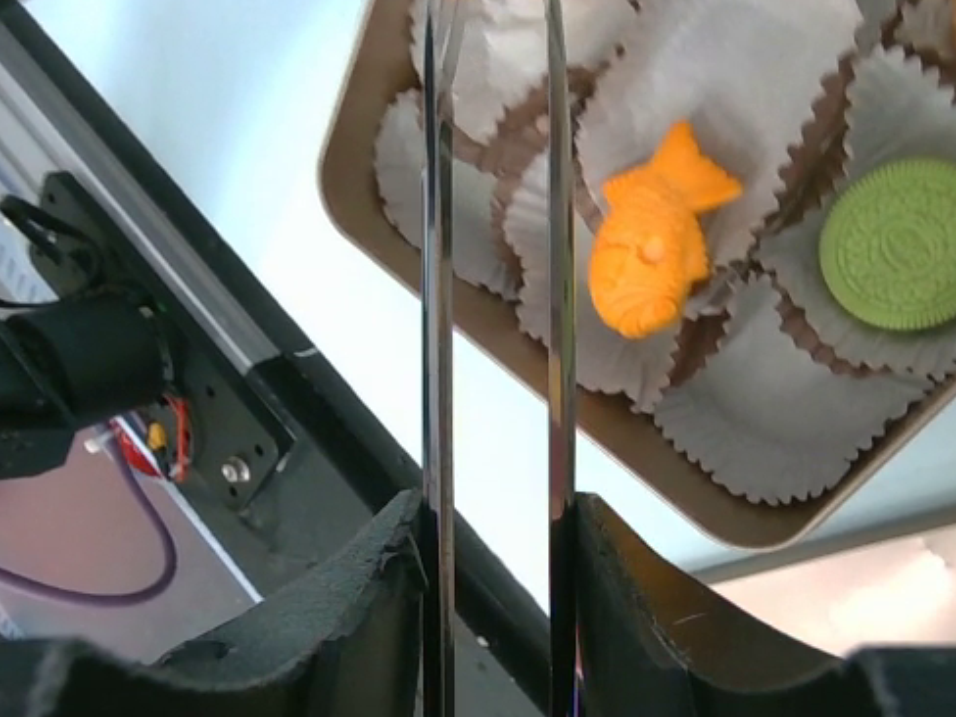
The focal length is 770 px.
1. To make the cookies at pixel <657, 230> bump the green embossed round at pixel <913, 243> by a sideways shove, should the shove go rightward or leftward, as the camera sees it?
rightward
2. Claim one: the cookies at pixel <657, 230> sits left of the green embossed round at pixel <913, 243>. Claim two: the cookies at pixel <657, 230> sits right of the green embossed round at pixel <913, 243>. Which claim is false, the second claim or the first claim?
the second claim
